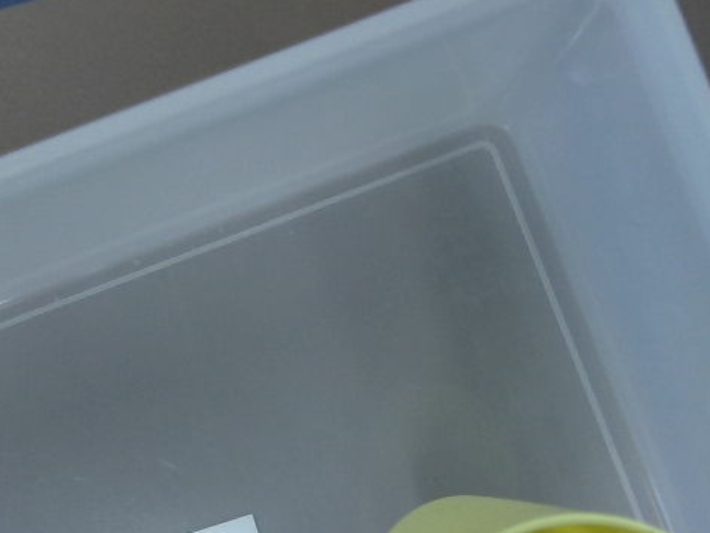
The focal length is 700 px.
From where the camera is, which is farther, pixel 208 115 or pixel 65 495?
pixel 65 495

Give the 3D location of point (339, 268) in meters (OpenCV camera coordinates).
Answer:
(-0.005, 0.001, 0.239)

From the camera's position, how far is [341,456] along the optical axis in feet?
0.770

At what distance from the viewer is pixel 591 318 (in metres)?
0.239

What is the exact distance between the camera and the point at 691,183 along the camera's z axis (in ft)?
0.524

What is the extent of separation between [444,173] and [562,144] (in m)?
0.041

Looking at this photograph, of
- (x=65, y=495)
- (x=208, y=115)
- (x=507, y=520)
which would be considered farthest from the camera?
(x=65, y=495)

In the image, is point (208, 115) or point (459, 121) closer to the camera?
point (208, 115)

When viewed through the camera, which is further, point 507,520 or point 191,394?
point 191,394

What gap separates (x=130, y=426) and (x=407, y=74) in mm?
147

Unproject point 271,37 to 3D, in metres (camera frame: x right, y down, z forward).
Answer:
(-0.029, -0.080, 0.246)

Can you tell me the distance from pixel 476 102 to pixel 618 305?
3.26 inches

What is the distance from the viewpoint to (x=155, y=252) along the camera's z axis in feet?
0.784

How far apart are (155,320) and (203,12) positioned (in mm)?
108

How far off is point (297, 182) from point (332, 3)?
64mm

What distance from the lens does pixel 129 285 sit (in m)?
0.238

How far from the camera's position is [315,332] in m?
0.238

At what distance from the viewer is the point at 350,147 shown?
0.787 ft

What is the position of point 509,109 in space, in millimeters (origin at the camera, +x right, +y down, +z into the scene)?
(52, -53, 243)

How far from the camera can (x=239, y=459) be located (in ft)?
0.769

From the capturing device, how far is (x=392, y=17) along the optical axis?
0.465 feet

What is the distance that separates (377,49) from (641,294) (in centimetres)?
13.3

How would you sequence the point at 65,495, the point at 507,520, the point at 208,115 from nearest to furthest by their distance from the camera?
the point at 208,115, the point at 507,520, the point at 65,495
